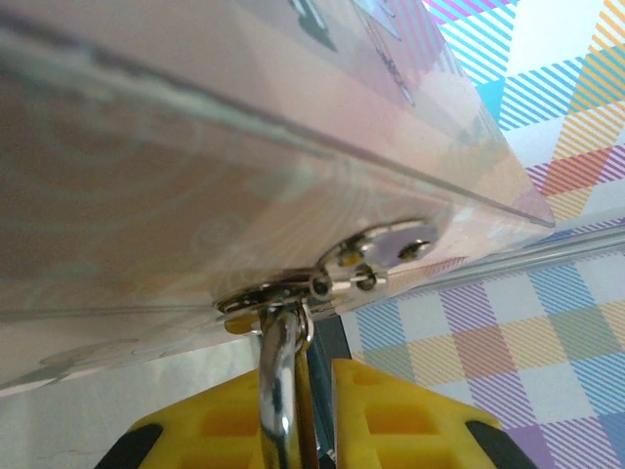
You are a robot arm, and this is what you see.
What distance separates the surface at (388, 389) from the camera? 7.4 centimeters
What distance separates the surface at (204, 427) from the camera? 6.5 centimeters
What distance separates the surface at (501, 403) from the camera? 66.2 centimeters
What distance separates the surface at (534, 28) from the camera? 40.4 centimeters
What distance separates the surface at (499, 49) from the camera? 41.9 centimeters
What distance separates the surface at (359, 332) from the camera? 80.2 centimeters
